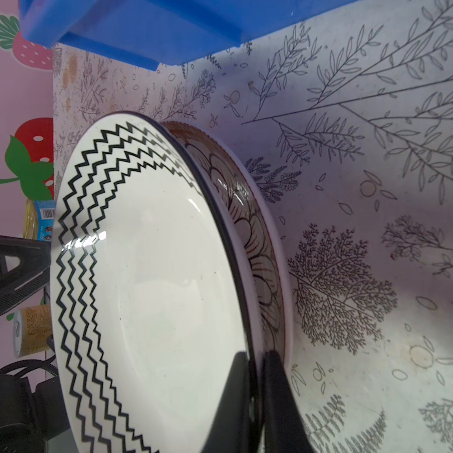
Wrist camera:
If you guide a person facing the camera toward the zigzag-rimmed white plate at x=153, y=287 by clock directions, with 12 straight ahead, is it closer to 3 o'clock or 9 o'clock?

3 o'clock

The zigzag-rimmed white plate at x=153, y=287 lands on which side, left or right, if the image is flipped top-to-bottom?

left

